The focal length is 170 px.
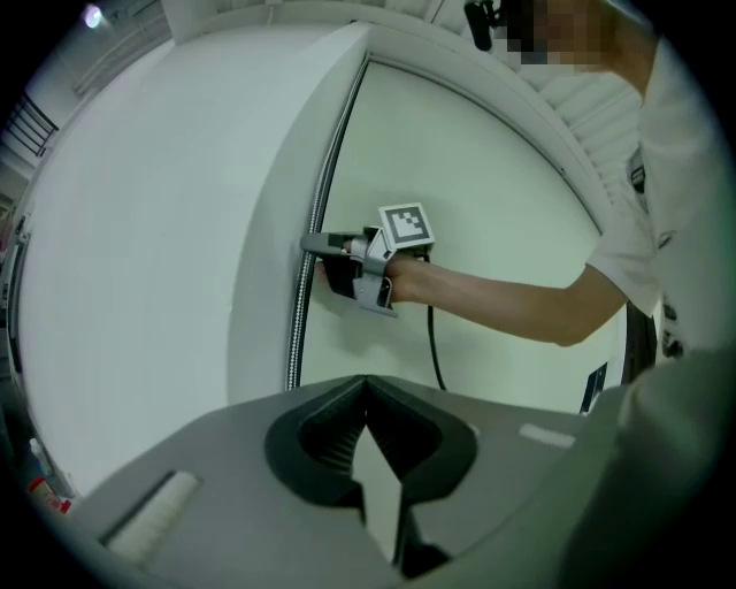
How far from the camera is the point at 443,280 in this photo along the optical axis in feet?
0.73

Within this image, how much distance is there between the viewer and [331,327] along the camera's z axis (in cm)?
31.0

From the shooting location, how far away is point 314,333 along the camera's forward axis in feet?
0.99

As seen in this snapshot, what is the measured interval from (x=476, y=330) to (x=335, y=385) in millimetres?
410

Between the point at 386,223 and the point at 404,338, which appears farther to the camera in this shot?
the point at 404,338

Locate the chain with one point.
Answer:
[300,311]

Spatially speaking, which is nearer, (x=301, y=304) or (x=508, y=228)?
(x=301, y=304)

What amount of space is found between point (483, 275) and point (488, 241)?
4.37 inches

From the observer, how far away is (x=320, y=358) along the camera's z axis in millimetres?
299

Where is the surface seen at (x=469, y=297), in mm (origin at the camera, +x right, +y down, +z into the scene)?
(141, 8, 214)

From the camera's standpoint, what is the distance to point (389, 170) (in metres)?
0.38

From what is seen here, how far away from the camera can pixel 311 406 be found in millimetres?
64

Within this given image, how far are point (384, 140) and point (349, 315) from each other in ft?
1.57

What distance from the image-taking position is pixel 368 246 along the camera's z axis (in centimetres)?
22.8

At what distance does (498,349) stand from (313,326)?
0.47m

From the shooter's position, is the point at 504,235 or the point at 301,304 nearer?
the point at 301,304

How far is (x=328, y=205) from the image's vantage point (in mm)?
336

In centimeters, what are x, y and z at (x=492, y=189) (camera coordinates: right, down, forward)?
(43.7, -35.1, 46.5)
